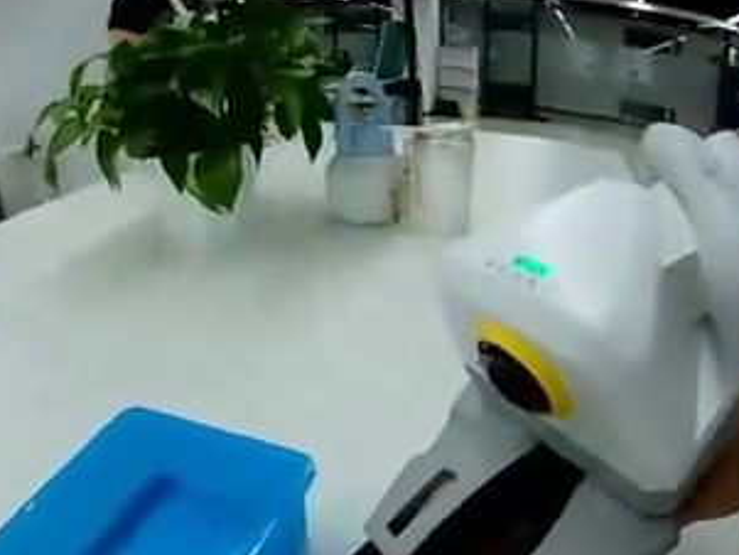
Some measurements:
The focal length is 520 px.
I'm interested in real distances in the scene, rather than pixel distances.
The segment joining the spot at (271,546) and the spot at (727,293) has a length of 20.6cm.
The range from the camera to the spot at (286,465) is 24.3cm.
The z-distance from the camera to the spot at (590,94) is 516.7cm.
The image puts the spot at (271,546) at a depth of 20.8cm.
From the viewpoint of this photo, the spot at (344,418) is 34.7cm away.
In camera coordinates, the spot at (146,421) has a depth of 26.7cm.
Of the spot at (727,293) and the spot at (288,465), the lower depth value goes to the spot at (727,293).
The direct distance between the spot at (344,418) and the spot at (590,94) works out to 583.9cm.
